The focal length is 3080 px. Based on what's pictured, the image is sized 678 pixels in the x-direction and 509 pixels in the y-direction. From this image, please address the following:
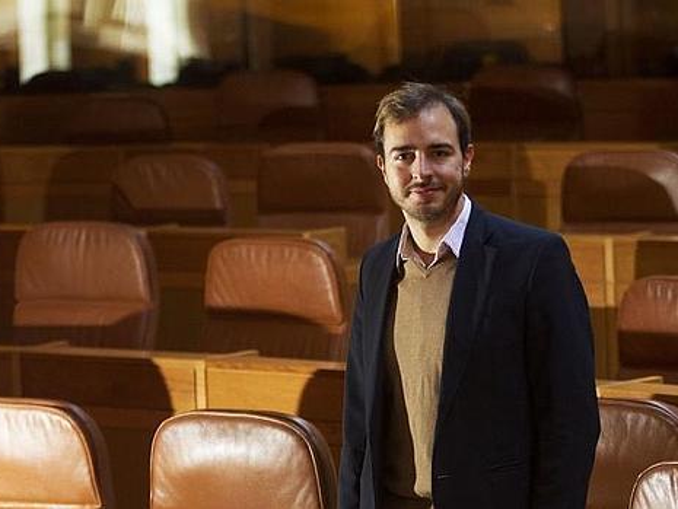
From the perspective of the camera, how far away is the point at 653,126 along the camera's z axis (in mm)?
14360

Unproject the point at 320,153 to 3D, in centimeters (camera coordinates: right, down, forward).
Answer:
(-7, -37, 1126)

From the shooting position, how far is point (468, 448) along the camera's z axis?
382 centimetres

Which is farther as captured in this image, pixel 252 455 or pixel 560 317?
pixel 252 455

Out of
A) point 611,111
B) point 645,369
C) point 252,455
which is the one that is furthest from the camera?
point 611,111

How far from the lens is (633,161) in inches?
414

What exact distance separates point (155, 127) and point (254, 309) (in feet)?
22.5

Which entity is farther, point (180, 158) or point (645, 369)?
point (180, 158)

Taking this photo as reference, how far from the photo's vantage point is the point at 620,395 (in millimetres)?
5895

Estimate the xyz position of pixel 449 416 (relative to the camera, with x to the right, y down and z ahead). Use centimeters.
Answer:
(14, 20, 382)

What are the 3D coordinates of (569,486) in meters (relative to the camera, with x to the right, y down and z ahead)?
(0.28, 0.29, 3.79)

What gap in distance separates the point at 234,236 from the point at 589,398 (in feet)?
20.2

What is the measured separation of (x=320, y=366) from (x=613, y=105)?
8.23 m

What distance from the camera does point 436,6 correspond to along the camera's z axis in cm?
1530

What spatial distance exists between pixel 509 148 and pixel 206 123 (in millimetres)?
3289

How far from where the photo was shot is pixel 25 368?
7241 mm

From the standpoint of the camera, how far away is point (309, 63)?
15.6 m

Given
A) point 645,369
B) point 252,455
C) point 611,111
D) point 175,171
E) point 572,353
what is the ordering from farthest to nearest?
point 611,111
point 175,171
point 645,369
point 252,455
point 572,353

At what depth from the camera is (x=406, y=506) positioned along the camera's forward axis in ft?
12.9

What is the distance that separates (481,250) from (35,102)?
443 inches

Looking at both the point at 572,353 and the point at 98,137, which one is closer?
the point at 572,353

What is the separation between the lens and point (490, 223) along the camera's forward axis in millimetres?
3914

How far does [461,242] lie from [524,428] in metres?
0.25
